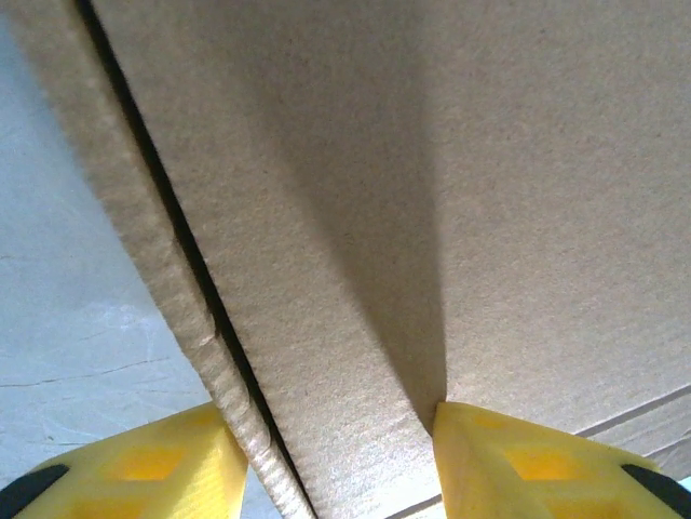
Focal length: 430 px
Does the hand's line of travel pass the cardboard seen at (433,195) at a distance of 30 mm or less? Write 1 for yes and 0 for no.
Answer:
0
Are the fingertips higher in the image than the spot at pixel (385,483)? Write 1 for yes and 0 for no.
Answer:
1
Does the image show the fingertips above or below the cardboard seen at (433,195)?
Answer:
below
